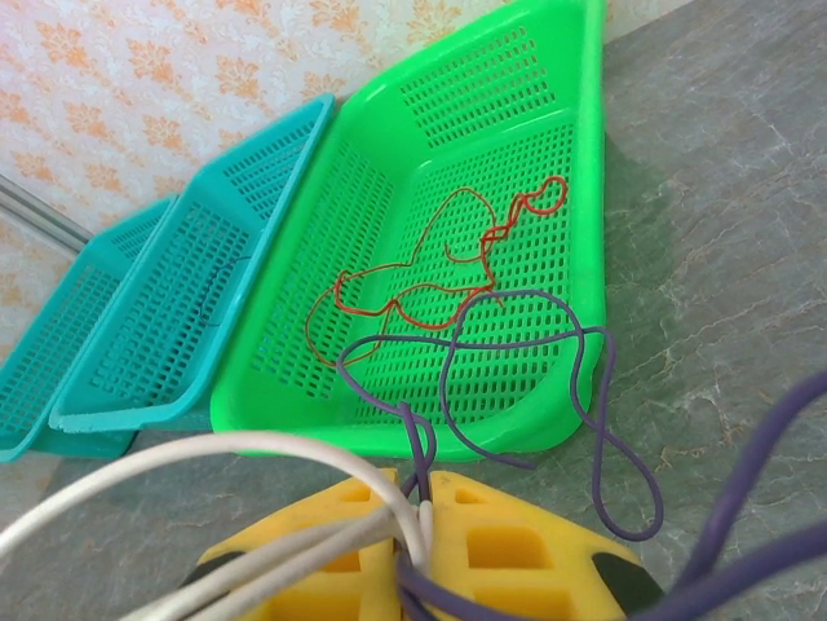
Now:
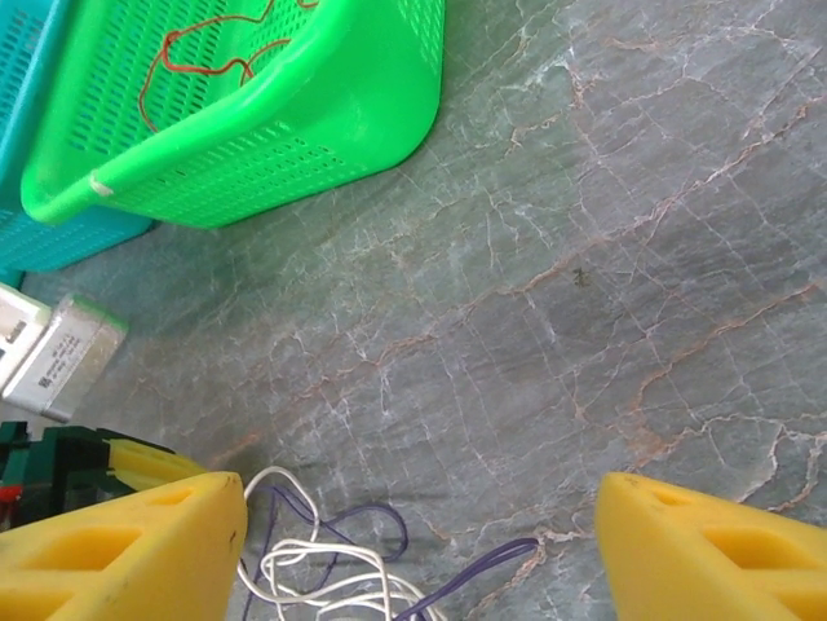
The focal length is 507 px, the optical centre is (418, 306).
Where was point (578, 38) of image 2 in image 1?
[723, 377]
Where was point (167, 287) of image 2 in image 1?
[295, 489]
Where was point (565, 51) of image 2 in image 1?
[711, 386]
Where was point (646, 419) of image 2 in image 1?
out of view
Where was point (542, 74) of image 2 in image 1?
[689, 401]
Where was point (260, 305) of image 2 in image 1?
hidden
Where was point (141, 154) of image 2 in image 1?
[355, 443]
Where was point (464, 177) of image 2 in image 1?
[614, 480]
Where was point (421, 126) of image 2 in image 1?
[575, 423]
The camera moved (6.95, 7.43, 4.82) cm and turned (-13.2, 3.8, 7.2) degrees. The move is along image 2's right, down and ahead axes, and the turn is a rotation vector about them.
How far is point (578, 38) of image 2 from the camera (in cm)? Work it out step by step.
In image 1: (723, 377)
Lens distortion: small
With the camera's turn undone = (723, 377) rotated by (13.2, -3.8, -7.2) degrees = (679, 224)
Shift in y = 224 - 38 = 186 px
Pixels from centre = 224 - 306 = -82 px
Depth = (focal length × move down - pixels from centre × move ahead) / shift = (507 × 7.43 - (-82) × 4.82) / 186 = (3767.01 - (-395.24)) / 186 = 4162.25 / 186 = 22.4 cm
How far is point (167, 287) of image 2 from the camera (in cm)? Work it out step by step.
In image 1: (295, 489)
Lens distortion: small
With the camera's turn undone = (295, 489) rotated by (13.2, -3.8, -7.2) degrees = (283, 382)
Shift in x = 283 - 167 = 116 px
Pixels from centre = 283 - 418 = -135 px
Depth = (focal length × move right - pixels from centre × move ahead) / shift = (507 × 6.95 - (-135) × 4.82) / 116 = (3523.65 - (-650.7)) / 116 = 4174.35 / 116 = 36.0 cm
